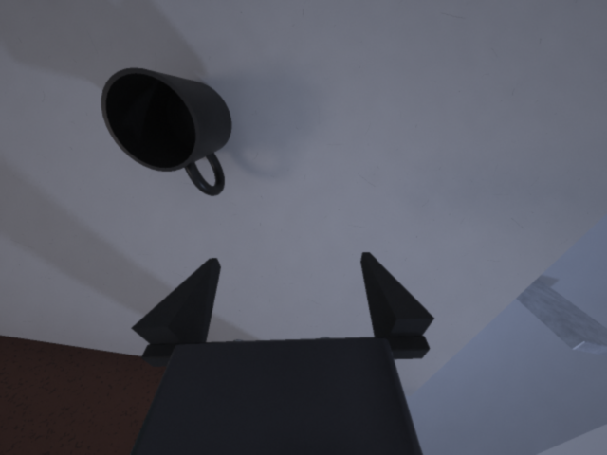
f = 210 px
Point [395, 62] is at a depth of 20.4 centimetres.
The range from the camera to the mug seen at [167, 122] is 22.4 centimetres.
Measured point to point, the mug seen at [167, 122] and point [460, 237] are 38.9 centimetres apart.
The distance from the camera to point [22, 78] is 21.2 centimetres.
The distance from the camera to point [215, 219] is 28.7 centimetres.
Going straight from point [22, 78] to point [395, 62] covers 36.6 centimetres.
The segment joining point [215, 26] and point [39, 297] has a length of 50.1 centimetres.
